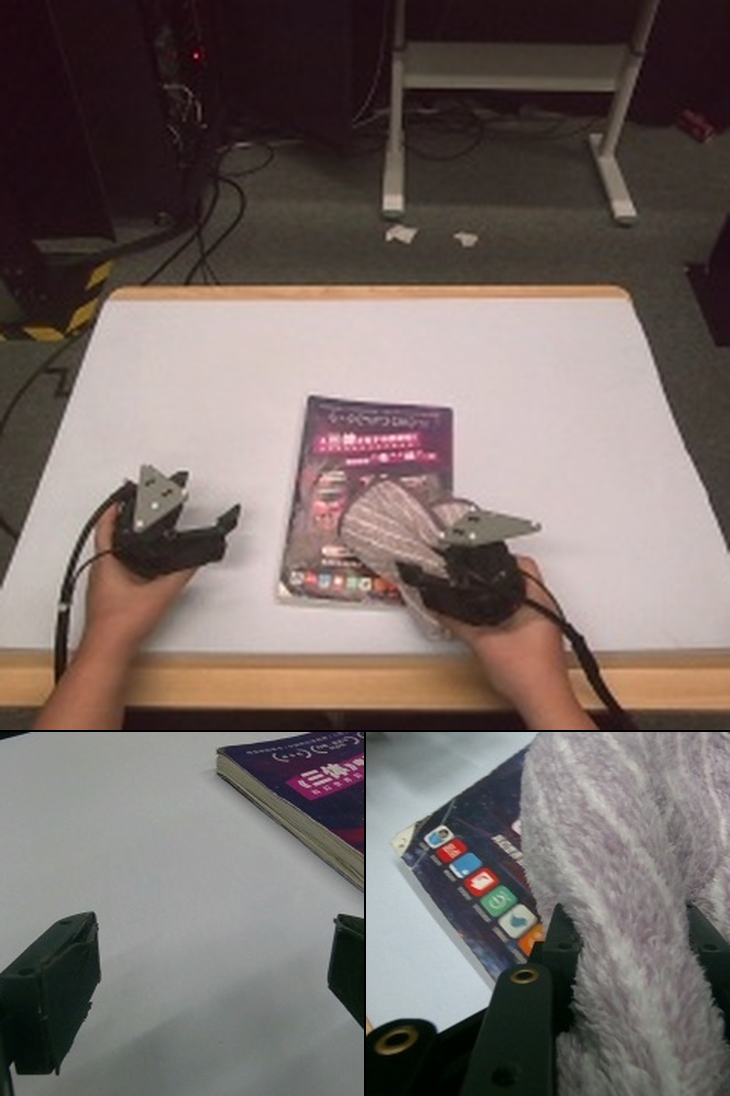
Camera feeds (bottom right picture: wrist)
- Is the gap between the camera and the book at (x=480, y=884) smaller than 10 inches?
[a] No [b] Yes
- b
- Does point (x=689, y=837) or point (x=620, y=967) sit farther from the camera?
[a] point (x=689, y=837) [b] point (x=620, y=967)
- a
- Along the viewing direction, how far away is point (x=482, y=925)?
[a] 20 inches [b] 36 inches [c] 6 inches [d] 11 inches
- c
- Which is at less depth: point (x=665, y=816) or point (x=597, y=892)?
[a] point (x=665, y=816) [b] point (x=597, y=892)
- b
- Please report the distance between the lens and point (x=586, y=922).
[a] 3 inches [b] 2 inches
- a
